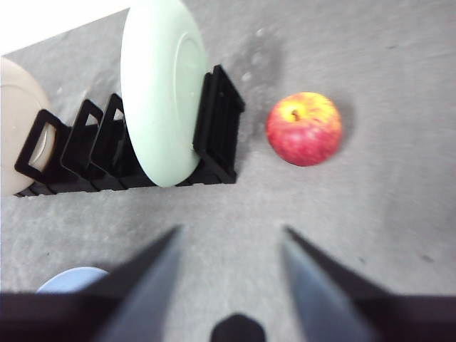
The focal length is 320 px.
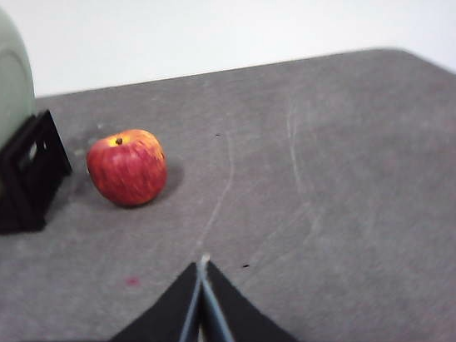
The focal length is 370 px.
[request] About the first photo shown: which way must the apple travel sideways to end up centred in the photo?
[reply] Left
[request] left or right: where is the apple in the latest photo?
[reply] Left
